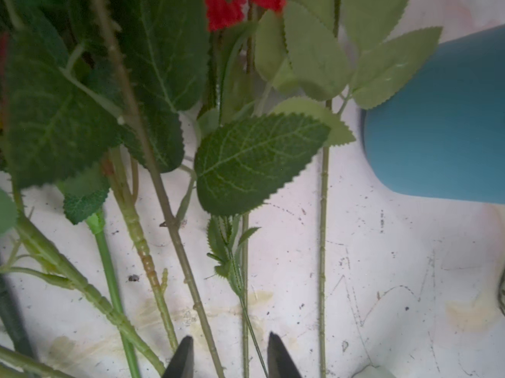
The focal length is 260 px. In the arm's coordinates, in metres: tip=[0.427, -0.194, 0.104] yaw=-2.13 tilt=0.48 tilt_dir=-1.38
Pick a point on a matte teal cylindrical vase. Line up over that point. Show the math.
Matte teal cylindrical vase: pixel (491, 130)
Where the gripper would land: (187, 268)
Error right in the image ≈ 0.131 m
Error up in the image ≈ 0.079 m
Image right, in the arm's axes = (cos(yaw), sin(yaw)) = (cos(-2.13), sin(-2.13)) = (-0.531, -0.848)
Image up, in the arm's axes = (-sin(yaw), cos(yaw)) = (0.848, -0.531)
Move = error right · image right + error up · image up = 0.131 · (-0.531, -0.848) + 0.079 · (0.848, -0.531) = (-0.003, -0.153) m
Goal = tip + move = (0.427, -0.194) + (-0.003, -0.153) = (0.424, -0.347) m
Length of the move = √((-0.003)² + (-0.153)²) = 0.153 m
Lined up already (within 0.02 m)? 0.153 ≥ 0.02, so no
